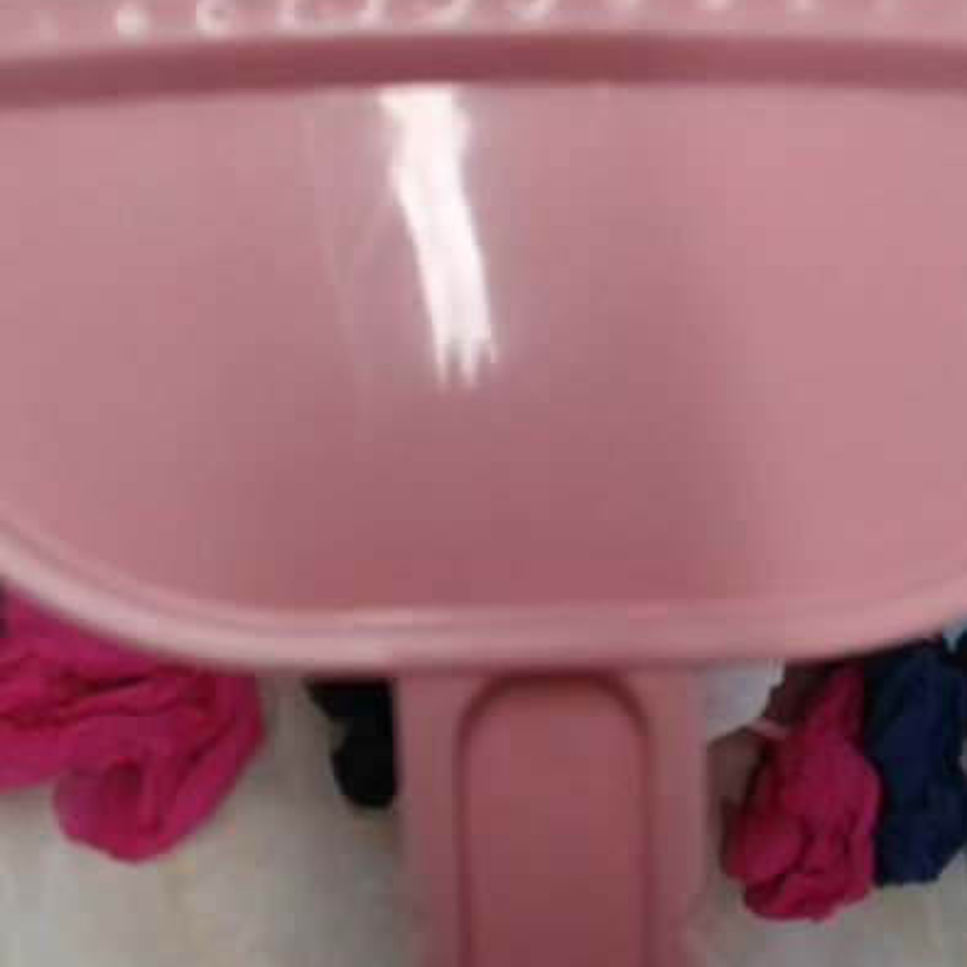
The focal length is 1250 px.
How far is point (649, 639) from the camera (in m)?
0.088
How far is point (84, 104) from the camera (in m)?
0.086
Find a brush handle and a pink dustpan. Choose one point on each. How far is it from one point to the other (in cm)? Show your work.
Brush handle: pixel (553, 791), depth ≈ 9.0 cm
Pink dustpan: pixel (514, 342), depth ≈ 8.8 cm
Gap in the image plane ≈ 3.3 cm
Depth gap = 9.0 - 8.8 = 0.2 cm
Total distance = sqrt(gap in the image plane^2 + depth gap^2) = sqrt(3.3^2 + 0.2^2) = 3.3 cm
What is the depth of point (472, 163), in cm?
8.8
